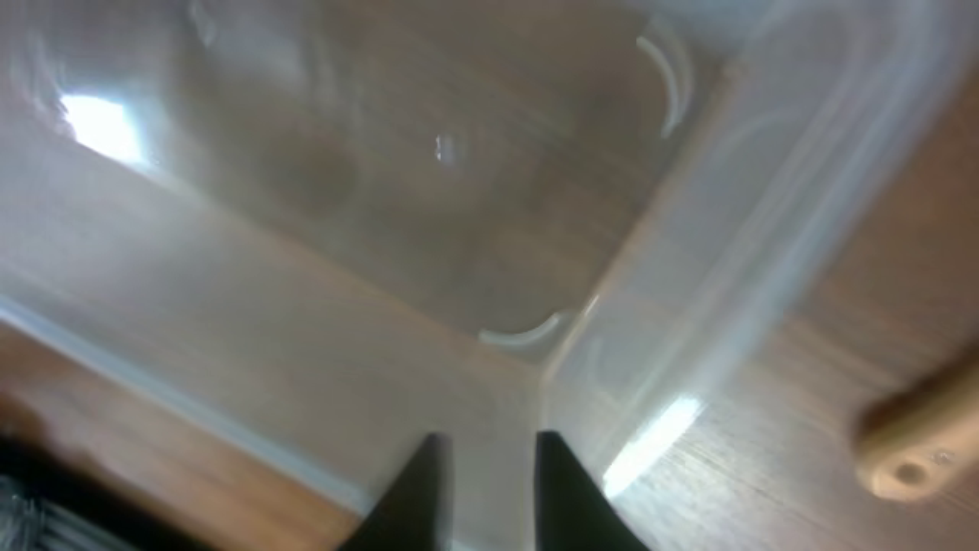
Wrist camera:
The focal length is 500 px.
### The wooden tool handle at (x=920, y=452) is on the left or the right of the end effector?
Right.

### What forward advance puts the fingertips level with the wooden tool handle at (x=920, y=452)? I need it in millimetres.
82 millimeters.

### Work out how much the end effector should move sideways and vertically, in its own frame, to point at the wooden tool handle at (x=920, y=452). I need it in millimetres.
177 millimeters to the right and 78 millimeters down.

